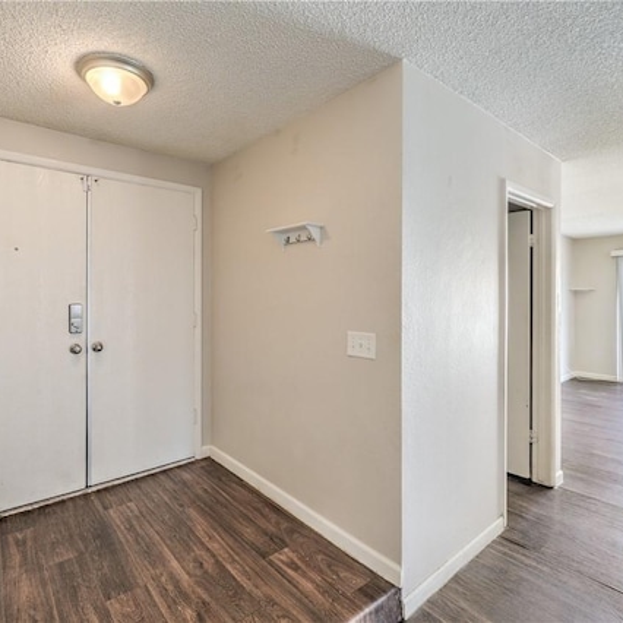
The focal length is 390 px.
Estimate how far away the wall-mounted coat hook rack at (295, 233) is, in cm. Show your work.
Edge pixels: (266, 232), (324, 230)
Physical size ≈ 33.4 cm
Size in the image = √((324 − 266)² + (232 − 230)²) = 58 px
Distance = focal length × physical size ÷ size in the image = 390 × 33.4 ÷ 58 = 224.6 cm
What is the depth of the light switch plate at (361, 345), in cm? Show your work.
Edge pixels: (346, 345), (376, 345)
Physical size ≈ 14.9 cm
Size in the image = 376 − 346 = 30 px
Distance = focal length × physical size ÷ size in the image = 390 × 14.9 ÷ 30 = 193.7 cm
